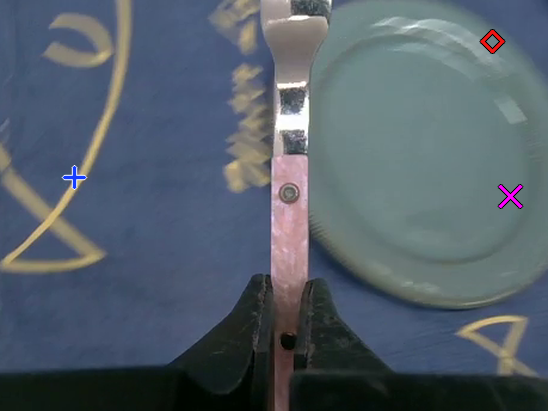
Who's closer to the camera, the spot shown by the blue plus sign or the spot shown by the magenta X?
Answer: The spot shown by the blue plus sign
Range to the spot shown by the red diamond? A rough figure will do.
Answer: 345 mm
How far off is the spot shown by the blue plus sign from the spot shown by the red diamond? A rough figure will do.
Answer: 303 mm
